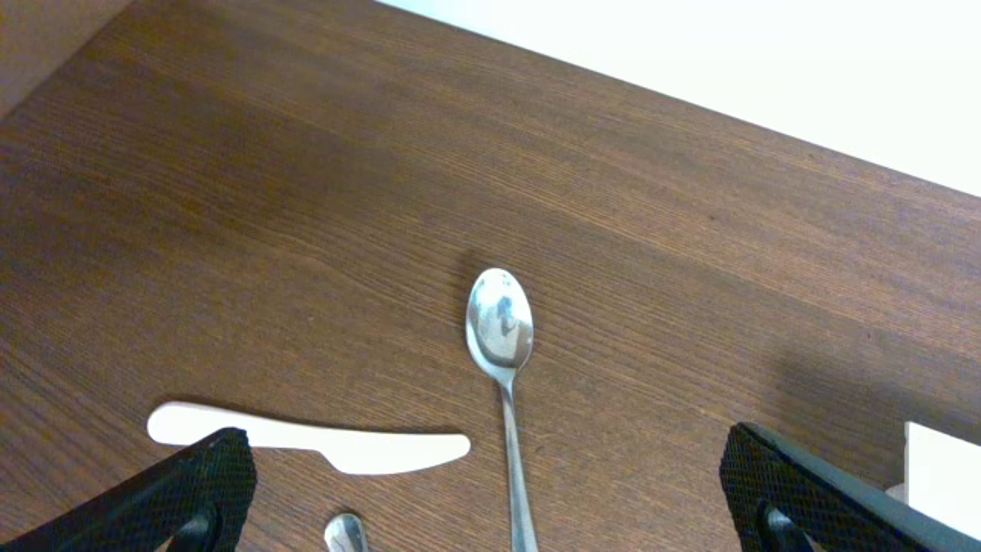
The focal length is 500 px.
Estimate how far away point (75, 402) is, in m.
0.280
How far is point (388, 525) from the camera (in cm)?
26.2
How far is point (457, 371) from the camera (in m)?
0.301
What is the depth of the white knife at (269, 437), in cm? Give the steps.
Physical span: about 17.3 cm
Edges: (147, 424), (455, 459)
Apparent span = sqrt((455 - 147)^2 + (459 - 424)^2) = 310 px
Depth = focal length * physical span / apparent span = 500 * 17.3 / 310 = 27.9 cm
